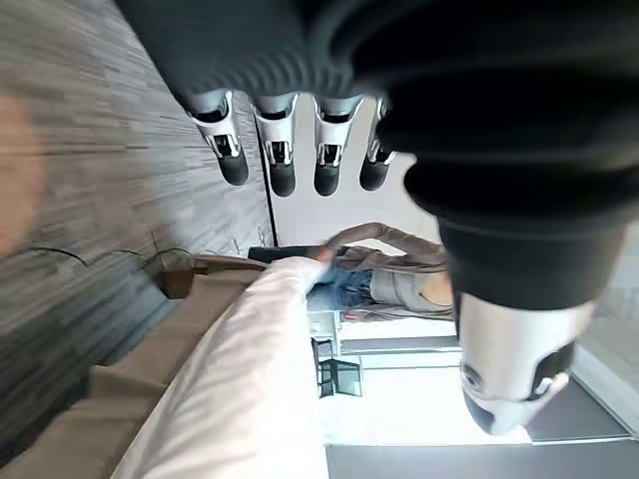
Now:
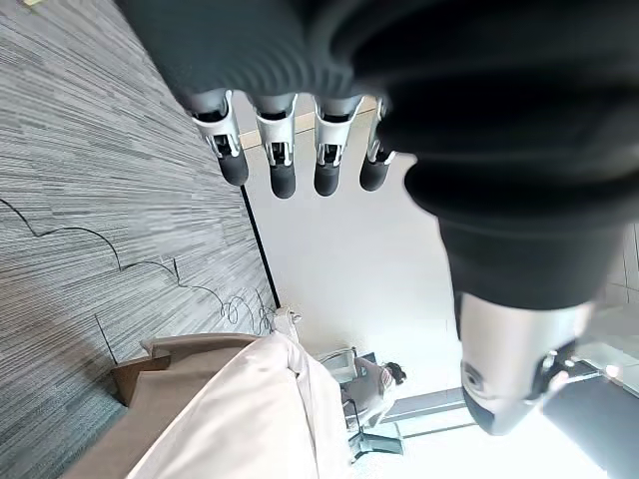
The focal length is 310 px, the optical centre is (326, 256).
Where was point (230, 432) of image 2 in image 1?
[263, 313]
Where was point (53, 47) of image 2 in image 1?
out of view
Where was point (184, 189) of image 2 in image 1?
hidden
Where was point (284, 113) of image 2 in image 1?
on the gripper
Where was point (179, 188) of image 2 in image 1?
hidden
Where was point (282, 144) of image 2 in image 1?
on the gripper
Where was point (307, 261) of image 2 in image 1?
[308, 208]
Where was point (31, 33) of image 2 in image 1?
out of view
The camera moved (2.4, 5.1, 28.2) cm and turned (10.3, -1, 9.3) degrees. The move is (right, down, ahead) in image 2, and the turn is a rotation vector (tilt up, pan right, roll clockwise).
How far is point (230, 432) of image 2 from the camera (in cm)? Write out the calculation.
In image 1: (263, 313)
Lens distortion: small
With the camera's turn undone = (263, 313) rotated by (-10.3, 1, -9.3) degrees = (281, 382)
Shift in x = 281 − 230 = 51 px
Pixels from centre = 281 − 326 = -45 px
Depth = (focal length × move right − pixels from centre × move ahead) / shift = (310 × 2.4 − (-45) × 28.2) / 51 = (744 − (-1269)) / 51 = 2013 / 51 = 39.5 cm
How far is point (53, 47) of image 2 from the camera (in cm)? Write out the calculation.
In image 1: out of view, so can't triangulate
Estimated depth ≈ 91.6 cm
